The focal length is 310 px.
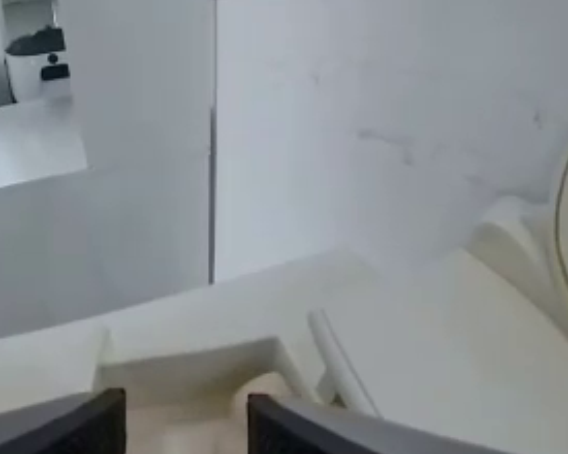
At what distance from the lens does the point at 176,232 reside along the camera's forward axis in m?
0.64

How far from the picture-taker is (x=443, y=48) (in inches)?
8.55

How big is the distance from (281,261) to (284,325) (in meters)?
0.21

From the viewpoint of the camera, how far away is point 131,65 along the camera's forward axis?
17.16 inches

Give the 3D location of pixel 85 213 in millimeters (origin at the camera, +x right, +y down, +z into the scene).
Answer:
(-371, -31, 511)

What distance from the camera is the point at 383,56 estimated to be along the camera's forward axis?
26.2 centimetres

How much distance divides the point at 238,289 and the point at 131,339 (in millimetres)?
108

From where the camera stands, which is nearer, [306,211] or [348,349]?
[348,349]

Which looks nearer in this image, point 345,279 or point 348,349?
point 348,349

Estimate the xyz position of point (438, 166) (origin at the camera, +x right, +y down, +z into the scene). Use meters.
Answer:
(0.121, -0.047, 0.245)

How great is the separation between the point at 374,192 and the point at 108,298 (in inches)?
24.47

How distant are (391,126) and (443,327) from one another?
0.18 meters

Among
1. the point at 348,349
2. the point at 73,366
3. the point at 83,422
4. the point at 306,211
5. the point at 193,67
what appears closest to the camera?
the point at 83,422

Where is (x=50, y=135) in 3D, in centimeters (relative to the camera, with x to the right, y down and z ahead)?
(-57.1, -24.9, 62.9)

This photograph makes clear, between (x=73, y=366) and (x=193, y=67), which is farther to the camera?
(x=193, y=67)

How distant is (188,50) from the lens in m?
0.48

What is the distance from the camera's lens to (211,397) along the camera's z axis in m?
0.17

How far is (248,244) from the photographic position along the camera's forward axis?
549 mm

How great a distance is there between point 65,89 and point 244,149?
5.159 ft

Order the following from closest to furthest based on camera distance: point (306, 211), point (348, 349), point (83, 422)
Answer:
point (83, 422)
point (348, 349)
point (306, 211)

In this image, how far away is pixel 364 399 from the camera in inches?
4.43

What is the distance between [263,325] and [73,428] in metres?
0.20

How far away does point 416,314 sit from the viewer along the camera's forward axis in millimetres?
154
